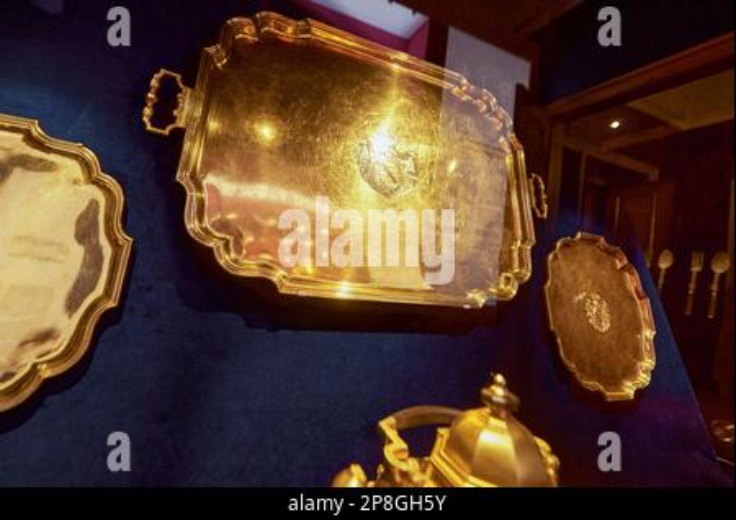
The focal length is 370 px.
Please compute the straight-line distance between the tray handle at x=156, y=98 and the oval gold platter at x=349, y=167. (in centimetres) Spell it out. Thirty centimetres
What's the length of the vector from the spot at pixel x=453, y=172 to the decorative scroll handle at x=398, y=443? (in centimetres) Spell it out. Forty-nine centimetres
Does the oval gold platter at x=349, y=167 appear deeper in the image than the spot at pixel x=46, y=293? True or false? True
